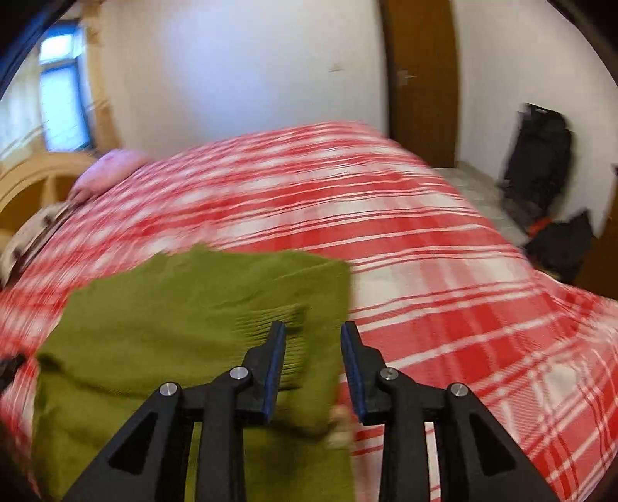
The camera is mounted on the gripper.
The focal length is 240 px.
### Not the pixel distance, the real one: how far is the brown door at (421, 77) from the cuff at (293, 353)? I need it in m.
Approx. 2.452 meters.

### How far into the scene is the brown door at (421, 77), counting from the camera? I need it in m.
Approx. 1.490 meters.

### What's the 3D distance the point at (506, 208) to the sweater at (174, 309)? I need it in m.
Approx. 2.131 meters.

### What distance separates the sweater at (174, 309) from the camera? I need it in m.
Approx. 0.215 meters.

### Which of these two is further from the camera: the point at (423, 88), the cuff at (293, 353)?
The point at (423, 88).

### Determine whether the point at (506, 208) is located at a distance greater than 3 meters from the camera.
No.

### Please tell me the depth of the point at (261, 96) as seen from the camera. I need it in m.
Approx. 1.682 meters.

